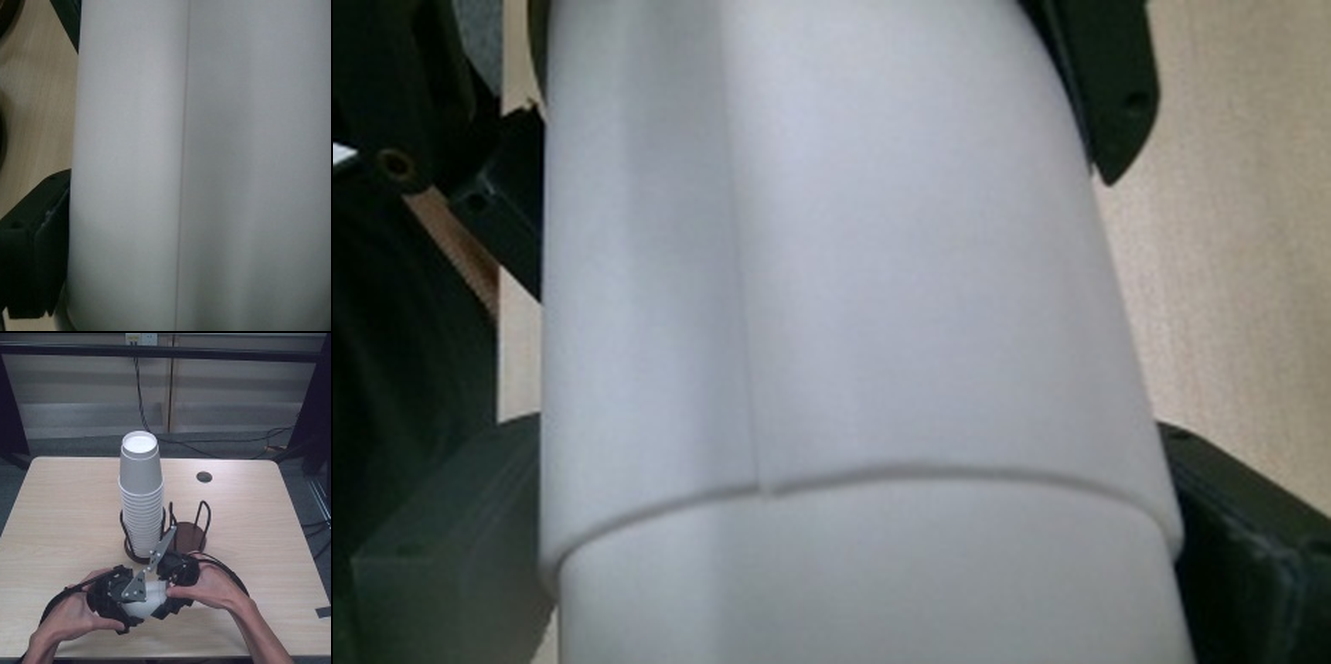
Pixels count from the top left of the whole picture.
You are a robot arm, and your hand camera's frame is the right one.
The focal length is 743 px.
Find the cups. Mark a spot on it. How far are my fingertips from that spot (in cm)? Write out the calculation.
Where the fingertips would meet: pixel (819, 450), depth ≈ 11.2 cm
Cups: pixel (858, 341), depth ≈ 5.7 cm
Forward = object depth − fingertip depth = 5.7 − 11.2 = -5.5 cm
Right of the fingertips ≈ -0.1 cm
Down from the fingertips ≈ -1.2 cm
Straight-line distance = √(forward² + right² + down²) = √((-5.5)² + (-0.1)² + (-1.2)²) = 5.6 cm
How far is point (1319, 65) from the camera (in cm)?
14.2
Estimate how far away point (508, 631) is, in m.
0.07
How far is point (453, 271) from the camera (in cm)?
29.8
